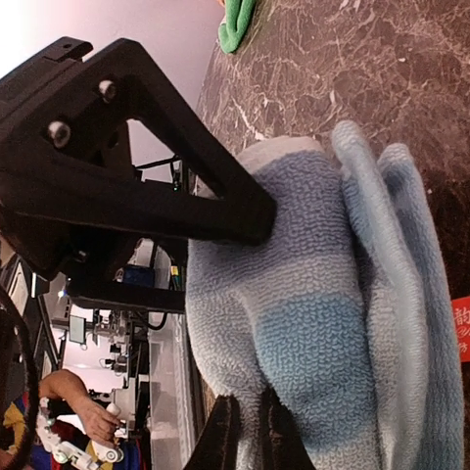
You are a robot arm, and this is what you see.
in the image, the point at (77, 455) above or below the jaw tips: below
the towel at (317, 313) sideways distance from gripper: 1.6 cm right
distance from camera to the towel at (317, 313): 7.7 cm
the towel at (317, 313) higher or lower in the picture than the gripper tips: higher
